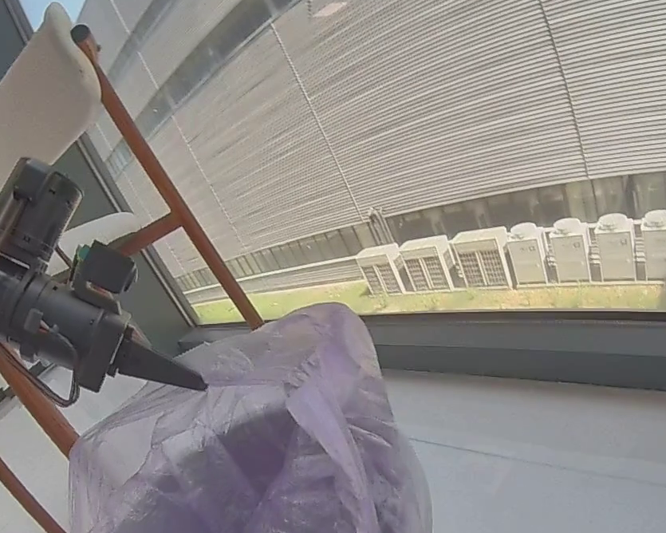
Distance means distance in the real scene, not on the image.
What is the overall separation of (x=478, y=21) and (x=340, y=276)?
492 mm

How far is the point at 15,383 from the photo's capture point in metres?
0.36

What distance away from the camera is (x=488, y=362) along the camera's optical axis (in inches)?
21.44

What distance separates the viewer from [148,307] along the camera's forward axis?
4.081 feet

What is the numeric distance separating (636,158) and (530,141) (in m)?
0.12

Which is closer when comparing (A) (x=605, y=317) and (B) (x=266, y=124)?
(A) (x=605, y=317)

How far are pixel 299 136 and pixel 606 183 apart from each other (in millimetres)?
467

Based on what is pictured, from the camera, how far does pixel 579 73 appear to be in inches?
15.59

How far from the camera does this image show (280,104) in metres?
0.69

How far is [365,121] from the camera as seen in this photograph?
606mm

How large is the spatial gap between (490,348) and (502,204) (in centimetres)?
19.4

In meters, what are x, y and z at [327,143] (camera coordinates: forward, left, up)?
(0.670, 0.010, 0.196)

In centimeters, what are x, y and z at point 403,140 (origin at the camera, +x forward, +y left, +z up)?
(58.1, -9.5, 17.8)

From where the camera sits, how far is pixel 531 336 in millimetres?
520

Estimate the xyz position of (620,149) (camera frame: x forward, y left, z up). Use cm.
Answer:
(39.9, -30.6, 14.5)

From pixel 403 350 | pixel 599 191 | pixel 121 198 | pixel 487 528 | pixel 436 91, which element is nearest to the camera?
pixel 487 528

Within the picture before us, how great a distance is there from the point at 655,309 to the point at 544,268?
0.16 metres

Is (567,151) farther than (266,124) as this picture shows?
No

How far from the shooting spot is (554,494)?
1.102 ft

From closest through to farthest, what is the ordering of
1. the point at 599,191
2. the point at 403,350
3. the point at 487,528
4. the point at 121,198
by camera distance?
the point at 487,528 < the point at 599,191 < the point at 403,350 < the point at 121,198

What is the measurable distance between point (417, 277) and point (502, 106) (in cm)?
30.2

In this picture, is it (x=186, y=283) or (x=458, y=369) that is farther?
(x=186, y=283)

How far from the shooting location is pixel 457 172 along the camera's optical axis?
551 millimetres
